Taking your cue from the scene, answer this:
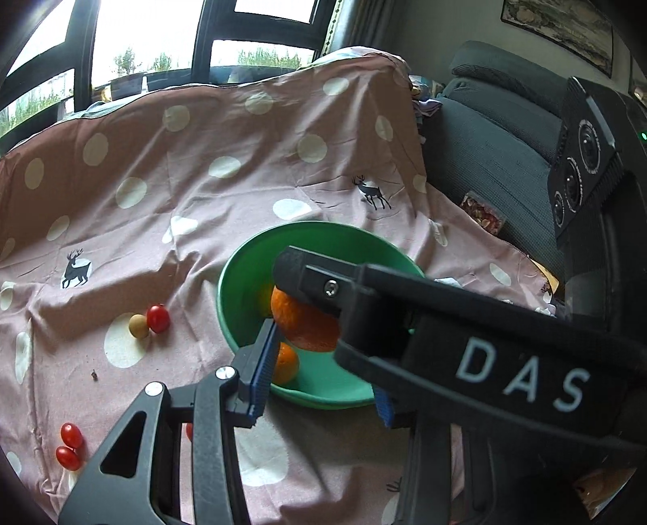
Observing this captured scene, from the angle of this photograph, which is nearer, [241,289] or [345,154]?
[241,289]

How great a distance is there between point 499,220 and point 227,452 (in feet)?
2.10

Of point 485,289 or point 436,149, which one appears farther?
point 436,149

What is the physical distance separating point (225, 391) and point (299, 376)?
0.17 meters

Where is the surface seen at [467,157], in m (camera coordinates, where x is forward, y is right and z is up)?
(0.565, 0.402, 0.300)

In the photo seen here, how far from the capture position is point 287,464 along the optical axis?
0.451 feet

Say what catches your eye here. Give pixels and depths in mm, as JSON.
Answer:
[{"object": "tan ball", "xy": [138, 325], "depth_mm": 201}, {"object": "red tomato", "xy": [158, 318], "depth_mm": 213}, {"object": "bowl", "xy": [243, 263], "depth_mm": 233}, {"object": "pink polka-dot cloth", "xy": [182, 194], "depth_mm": 382}, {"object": "held orange", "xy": [305, 325], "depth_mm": 100}, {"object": "smaller orange", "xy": [285, 362], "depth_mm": 196}]

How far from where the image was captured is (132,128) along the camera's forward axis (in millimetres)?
341

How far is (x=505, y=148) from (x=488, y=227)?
284 millimetres

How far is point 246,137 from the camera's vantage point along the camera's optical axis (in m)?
0.47

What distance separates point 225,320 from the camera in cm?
17.2

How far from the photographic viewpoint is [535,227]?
0.45 m

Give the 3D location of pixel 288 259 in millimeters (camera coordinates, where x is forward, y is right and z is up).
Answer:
(96, -14, 2)

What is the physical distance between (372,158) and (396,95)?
20.7cm

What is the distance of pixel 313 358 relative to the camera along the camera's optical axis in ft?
0.79

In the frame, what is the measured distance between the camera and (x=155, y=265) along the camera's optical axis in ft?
0.80

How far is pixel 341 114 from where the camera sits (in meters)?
0.50

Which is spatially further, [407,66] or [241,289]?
[407,66]
